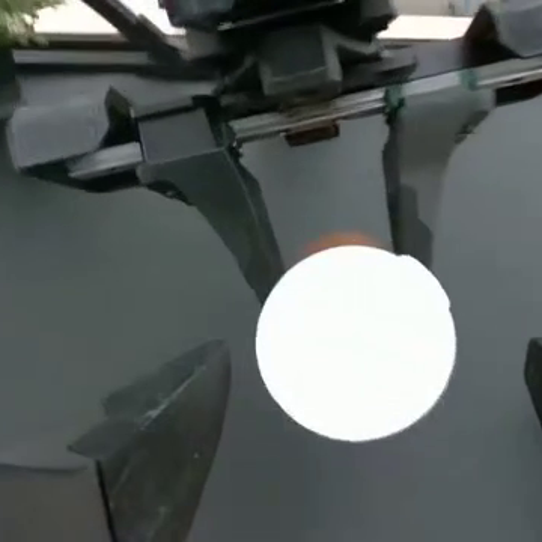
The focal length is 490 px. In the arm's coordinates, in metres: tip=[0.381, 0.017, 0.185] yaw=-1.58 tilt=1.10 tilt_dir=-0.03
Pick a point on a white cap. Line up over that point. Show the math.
White cap: pixel (357, 345)
Going straight down, the gripper lands at: (378, 355)
Offset right in the picture ≈ -0.005 m
Offset up in the picture ≈ -0.001 m
Picture right, in the arm's axes = (cos(yaw), sin(yaw)) = (cos(-1.58), sin(-1.58)) = (-0.009, -1.000)
Picture up, in the arm's axes = (-sin(yaw), cos(yaw)) = (1.000, -0.009)
Move = offset right * picture right + offset up * picture up = -0.005 * (-0.009, -1.000) + (-0.001) * (1.000, -0.009) = (-0.001, 0.005) m
Goal = tip + move = (0.381, 0.017) + (-0.001, 0.005) = (0.380, 0.022) m
Length of the move = sqrt((-0.001)^2 + 0.005^2) = 0.005 m
Lined up before the move (within 0.02 m)? 0.005 < 0.02, so yes
